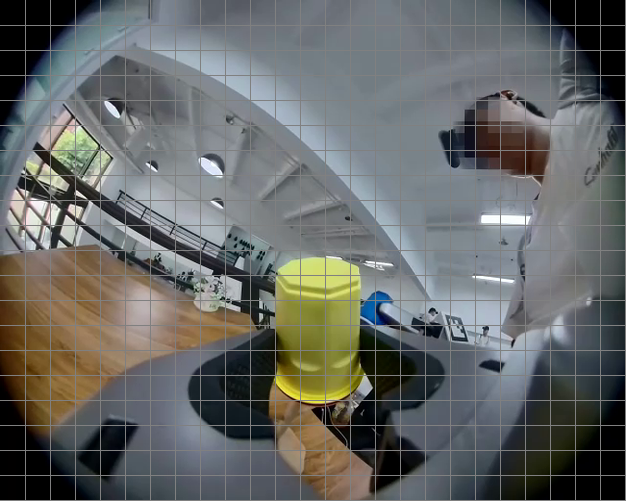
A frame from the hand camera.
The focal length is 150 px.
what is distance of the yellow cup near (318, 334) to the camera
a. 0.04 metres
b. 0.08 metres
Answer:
b
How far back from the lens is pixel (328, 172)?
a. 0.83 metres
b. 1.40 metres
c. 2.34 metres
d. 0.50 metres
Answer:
b
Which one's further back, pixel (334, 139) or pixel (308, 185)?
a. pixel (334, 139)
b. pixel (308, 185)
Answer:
b
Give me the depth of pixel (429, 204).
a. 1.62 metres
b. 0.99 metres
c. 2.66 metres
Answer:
c
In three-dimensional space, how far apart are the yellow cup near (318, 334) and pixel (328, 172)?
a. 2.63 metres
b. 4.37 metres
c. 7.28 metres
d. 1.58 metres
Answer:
d
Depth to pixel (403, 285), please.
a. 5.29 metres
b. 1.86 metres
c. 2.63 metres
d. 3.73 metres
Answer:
a
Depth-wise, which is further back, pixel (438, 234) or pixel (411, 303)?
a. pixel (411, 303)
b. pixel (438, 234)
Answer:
a
